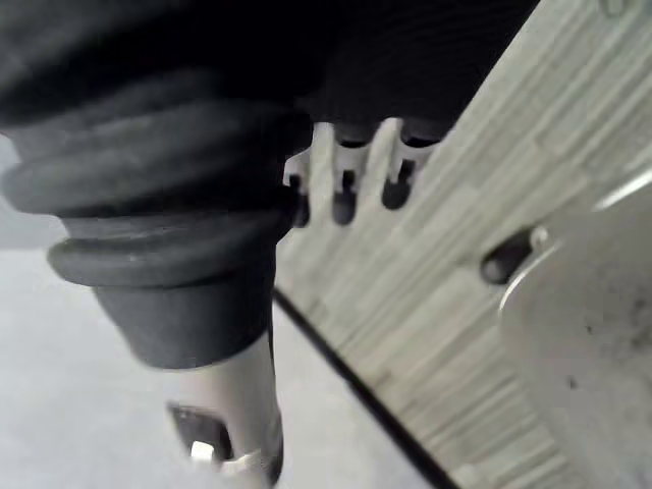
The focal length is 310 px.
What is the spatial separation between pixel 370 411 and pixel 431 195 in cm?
49.0

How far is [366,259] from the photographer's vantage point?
2.372 feet

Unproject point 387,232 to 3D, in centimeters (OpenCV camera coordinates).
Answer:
(15.7, -5.3, 68.6)

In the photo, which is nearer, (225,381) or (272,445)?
(225,381)

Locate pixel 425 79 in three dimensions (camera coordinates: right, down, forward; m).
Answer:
(0.028, -0.045, 0.078)

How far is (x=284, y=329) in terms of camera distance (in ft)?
2.49

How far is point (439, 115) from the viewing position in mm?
98

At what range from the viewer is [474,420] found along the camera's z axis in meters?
0.62

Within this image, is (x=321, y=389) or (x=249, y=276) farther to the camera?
(x=321, y=389)

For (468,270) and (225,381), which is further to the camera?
(468,270)

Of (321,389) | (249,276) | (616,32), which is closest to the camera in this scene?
(249,276)

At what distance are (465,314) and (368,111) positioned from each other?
607 mm

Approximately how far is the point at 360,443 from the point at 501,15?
69.4cm

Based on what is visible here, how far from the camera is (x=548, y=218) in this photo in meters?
0.52

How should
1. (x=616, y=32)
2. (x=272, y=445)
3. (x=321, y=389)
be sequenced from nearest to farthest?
1. (x=272, y=445)
2. (x=616, y=32)
3. (x=321, y=389)

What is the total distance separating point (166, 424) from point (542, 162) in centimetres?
73.5

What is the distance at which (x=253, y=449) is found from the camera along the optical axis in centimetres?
8.7

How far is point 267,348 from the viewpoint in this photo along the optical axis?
8.5 centimetres

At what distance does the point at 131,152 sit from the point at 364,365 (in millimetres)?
778

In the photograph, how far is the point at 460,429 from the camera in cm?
63.3

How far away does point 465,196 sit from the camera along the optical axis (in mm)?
588

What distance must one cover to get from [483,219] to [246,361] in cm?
60.4

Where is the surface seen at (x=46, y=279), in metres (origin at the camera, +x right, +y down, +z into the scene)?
(-0.478, 0.041, 0.541)
